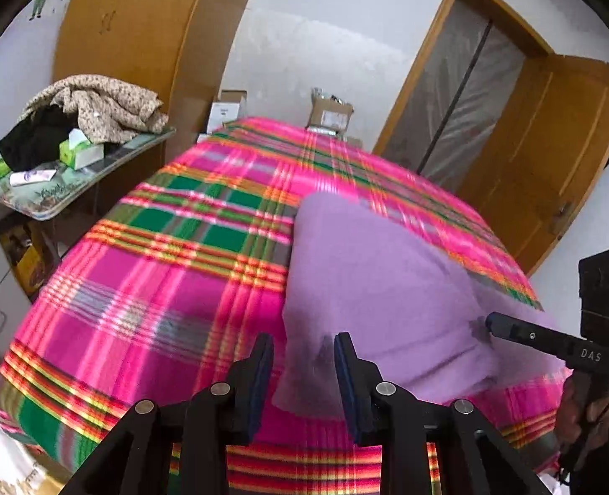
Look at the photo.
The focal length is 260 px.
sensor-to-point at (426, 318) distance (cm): 18.4
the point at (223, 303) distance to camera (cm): 17.7
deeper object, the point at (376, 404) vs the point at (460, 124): point at (460, 124)
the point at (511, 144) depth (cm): 118.4
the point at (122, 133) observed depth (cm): 59.4
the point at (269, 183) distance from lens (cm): 33.7
